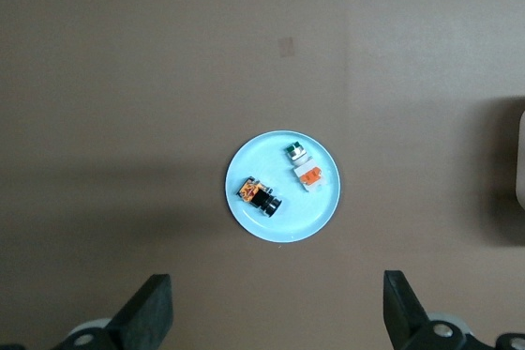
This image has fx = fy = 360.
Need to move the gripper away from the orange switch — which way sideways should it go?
right
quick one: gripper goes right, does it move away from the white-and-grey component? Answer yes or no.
no
